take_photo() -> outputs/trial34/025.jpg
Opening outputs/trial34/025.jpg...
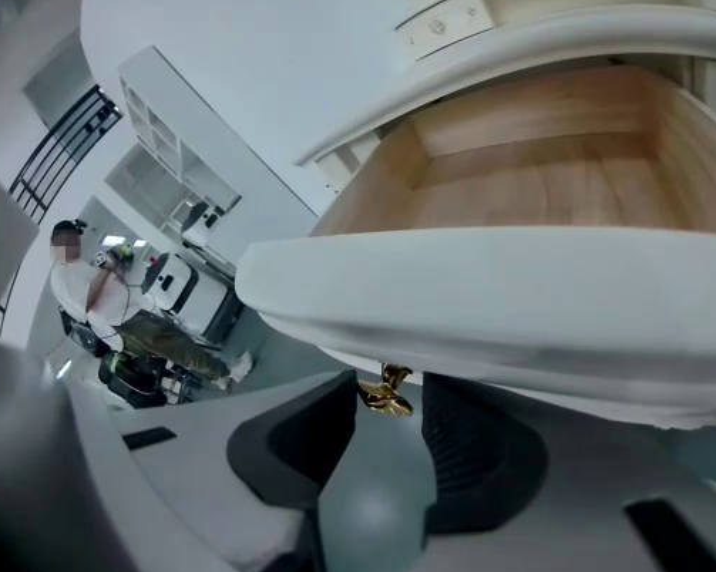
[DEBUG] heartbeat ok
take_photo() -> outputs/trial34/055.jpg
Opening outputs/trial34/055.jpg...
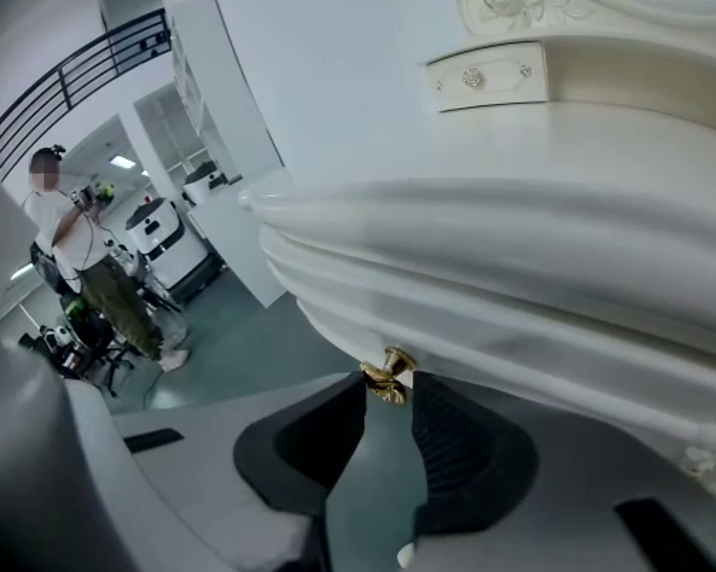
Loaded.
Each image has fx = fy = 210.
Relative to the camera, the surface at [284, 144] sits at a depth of nine hundred eighty-seven millimetres.
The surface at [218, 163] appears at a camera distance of one thousand four hundred thirty-five millimetres.
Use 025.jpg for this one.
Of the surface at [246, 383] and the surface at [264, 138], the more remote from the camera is the surface at [246, 383].
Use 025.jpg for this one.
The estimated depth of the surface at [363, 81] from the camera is four hundred eighty-one millimetres.
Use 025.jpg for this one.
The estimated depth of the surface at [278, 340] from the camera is one thousand five hundred twenty-one millimetres.
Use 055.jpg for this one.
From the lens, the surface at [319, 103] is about six hundred eleven millimetres away.
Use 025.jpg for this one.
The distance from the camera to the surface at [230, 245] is one thousand one hundred thirty-nine millimetres.
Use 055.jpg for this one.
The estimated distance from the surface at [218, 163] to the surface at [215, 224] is eight hundred nine millimetres.
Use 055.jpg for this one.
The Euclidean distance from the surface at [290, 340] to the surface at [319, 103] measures one thousand eighty-three millimetres.
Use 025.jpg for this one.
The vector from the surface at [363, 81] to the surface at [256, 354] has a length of one thousand eight hundred eight millimetres.
